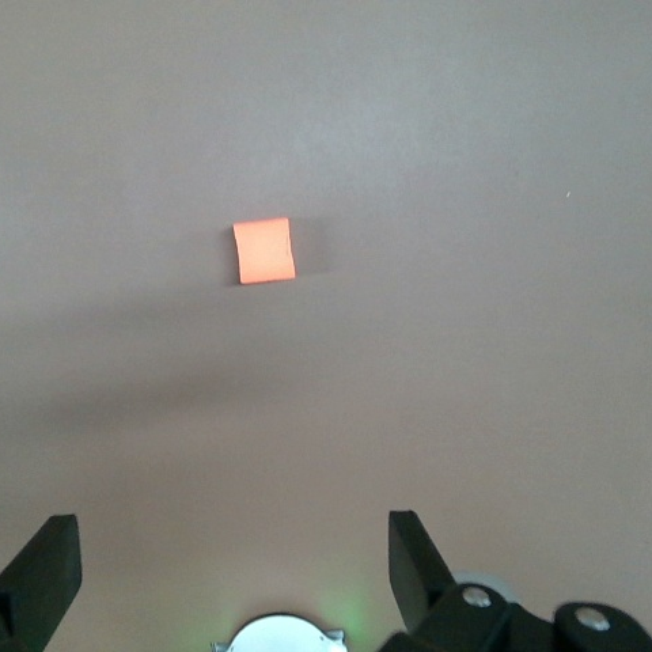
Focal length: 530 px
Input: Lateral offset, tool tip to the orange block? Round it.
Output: right by 0.01 meters
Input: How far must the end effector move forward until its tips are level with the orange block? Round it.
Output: 0.42 meters
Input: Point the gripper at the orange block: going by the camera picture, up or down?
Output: up
